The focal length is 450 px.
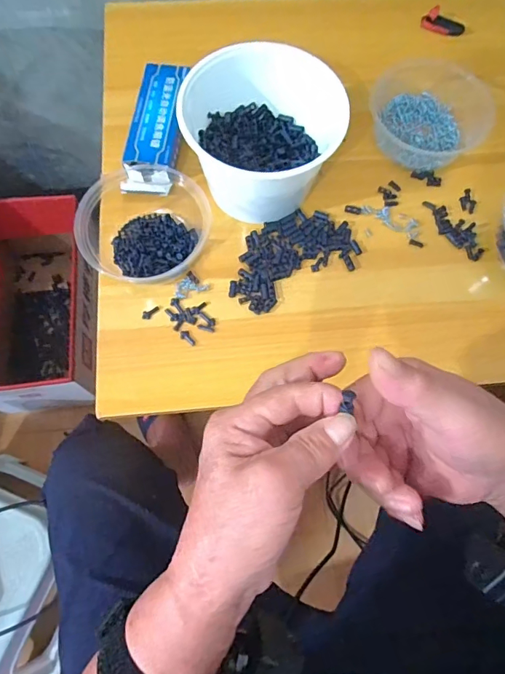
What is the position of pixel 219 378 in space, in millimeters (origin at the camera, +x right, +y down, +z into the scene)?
(-35, 43, 472)

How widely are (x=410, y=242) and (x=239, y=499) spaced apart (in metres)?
0.41

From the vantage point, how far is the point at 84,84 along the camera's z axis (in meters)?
0.77

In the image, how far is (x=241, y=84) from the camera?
49.1 cm

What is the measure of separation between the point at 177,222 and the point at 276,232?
0.11m

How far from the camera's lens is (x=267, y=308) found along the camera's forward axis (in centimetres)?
49.2

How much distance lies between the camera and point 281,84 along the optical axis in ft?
1.61

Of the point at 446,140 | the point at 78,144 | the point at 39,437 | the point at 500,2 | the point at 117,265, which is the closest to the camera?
the point at 117,265

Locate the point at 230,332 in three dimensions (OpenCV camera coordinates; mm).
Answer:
(-24, -5, 485)

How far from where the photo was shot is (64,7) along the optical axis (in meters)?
0.65

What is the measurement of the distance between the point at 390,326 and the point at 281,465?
0.31 metres

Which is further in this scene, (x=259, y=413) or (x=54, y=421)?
(x=54, y=421)

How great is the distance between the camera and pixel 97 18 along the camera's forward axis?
0.67m

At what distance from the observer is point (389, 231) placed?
0.52 meters

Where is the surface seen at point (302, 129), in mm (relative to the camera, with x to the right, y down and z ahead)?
(58, -239, 519)

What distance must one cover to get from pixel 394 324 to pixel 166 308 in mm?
248

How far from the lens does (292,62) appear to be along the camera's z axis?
45.8 centimetres

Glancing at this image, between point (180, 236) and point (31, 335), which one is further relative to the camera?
point (31, 335)

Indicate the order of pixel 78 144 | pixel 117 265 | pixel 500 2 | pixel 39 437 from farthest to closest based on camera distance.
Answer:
pixel 39 437, pixel 78 144, pixel 500 2, pixel 117 265

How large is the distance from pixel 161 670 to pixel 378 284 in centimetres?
40.4

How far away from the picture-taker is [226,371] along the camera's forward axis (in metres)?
0.47

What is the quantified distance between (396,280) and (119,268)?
309 mm

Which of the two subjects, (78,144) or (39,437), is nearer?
(78,144)
